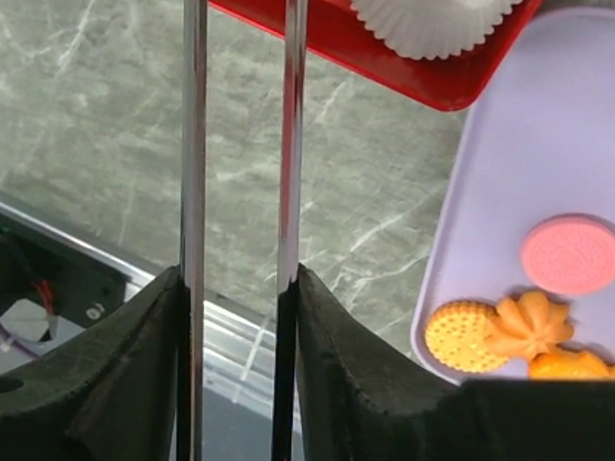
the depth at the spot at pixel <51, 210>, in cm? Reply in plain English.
From the viewpoint of this photo, the spot at pixel <51, 210> is 39.5 cm away.
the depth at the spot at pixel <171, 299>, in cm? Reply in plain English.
From the viewpoint of this photo, the spot at pixel <171, 299> is 12.5 cm away.
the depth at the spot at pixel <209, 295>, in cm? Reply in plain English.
From the viewpoint of this photo, the spot at pixel <209, 295> is 39.5 cm away.
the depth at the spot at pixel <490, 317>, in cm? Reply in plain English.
From the viewpoint of this photo, the spot at pixel <490, 317> is 31.8 cm away.
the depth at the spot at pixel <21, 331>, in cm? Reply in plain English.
From the viewpoint of this photo, the spot at pixel <21, 331> is 48.3 cm away.
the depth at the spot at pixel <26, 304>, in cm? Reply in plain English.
From the viewpoint of this photo, the spot at pixel <26, 304> is 45.7 cm away.
